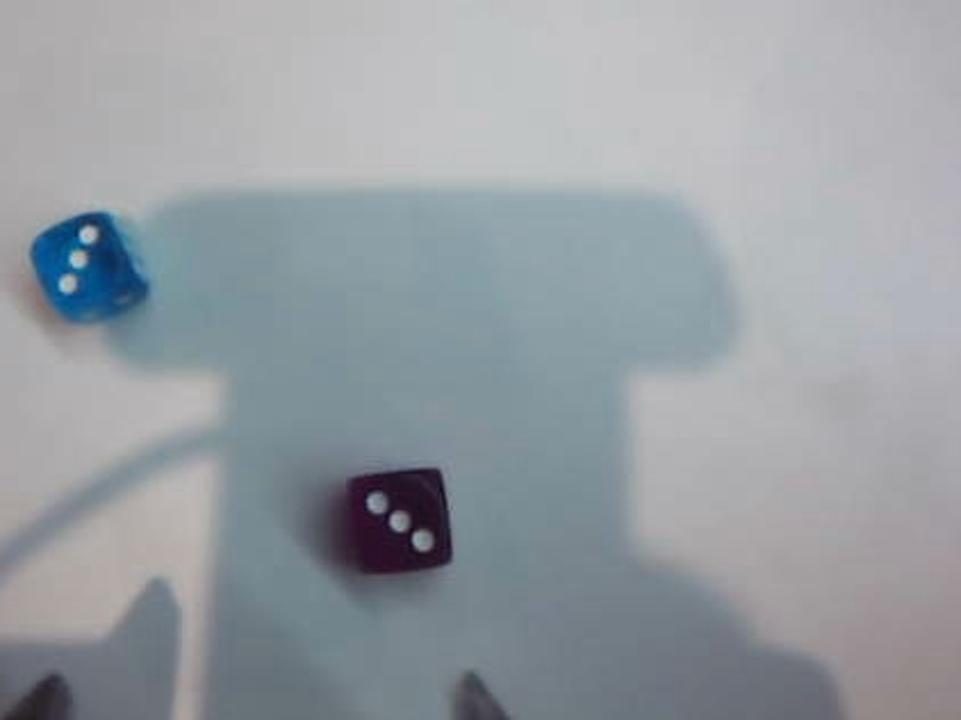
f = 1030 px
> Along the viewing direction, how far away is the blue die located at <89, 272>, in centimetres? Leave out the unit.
13.5
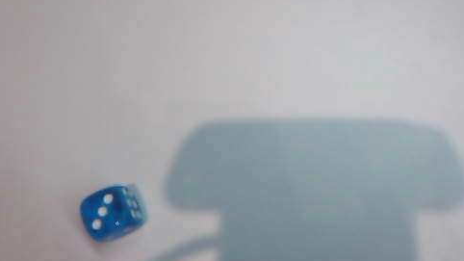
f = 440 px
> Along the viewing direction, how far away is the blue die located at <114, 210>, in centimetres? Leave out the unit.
11.6
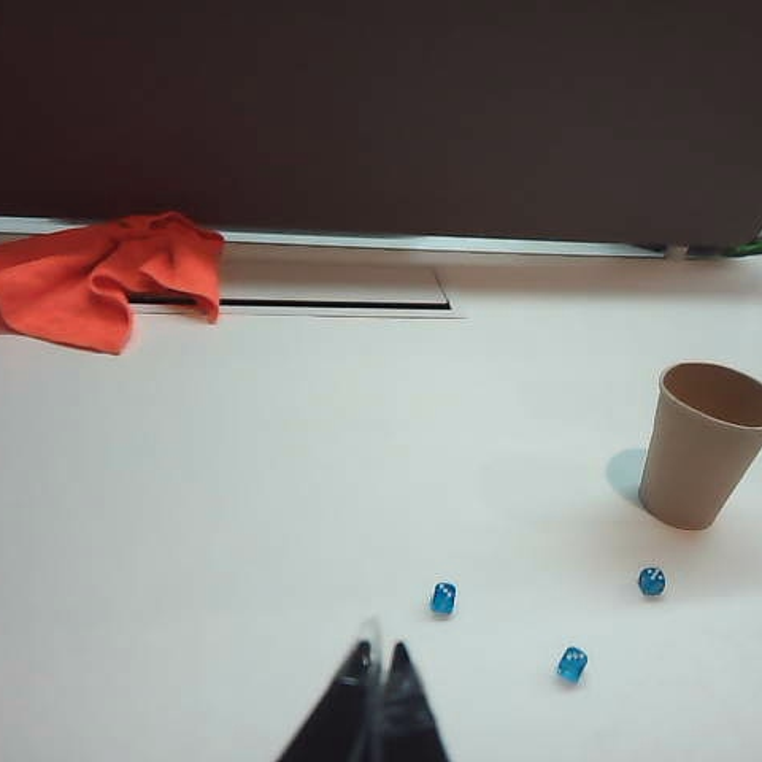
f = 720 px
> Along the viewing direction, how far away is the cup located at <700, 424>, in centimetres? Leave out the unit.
43.4
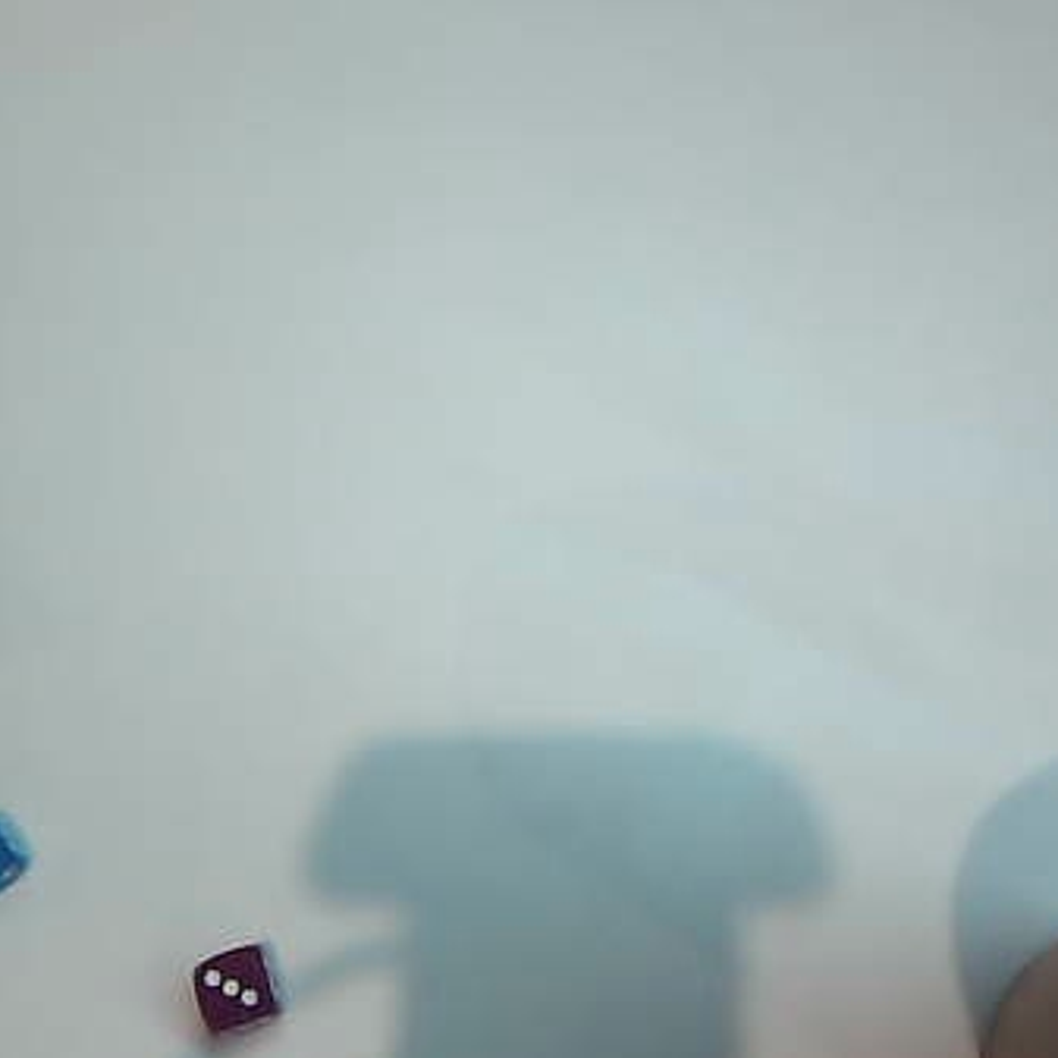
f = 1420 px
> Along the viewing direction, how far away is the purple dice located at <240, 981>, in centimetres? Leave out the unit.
23.5
